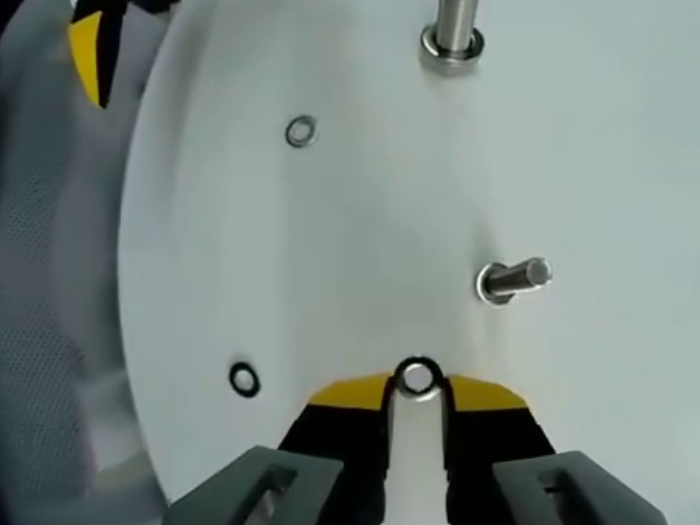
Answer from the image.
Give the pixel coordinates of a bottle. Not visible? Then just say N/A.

N/A

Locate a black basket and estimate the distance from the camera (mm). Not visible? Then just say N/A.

N/A

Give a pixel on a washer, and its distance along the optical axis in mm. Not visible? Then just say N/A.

column 422, row 377, 128 millimetres

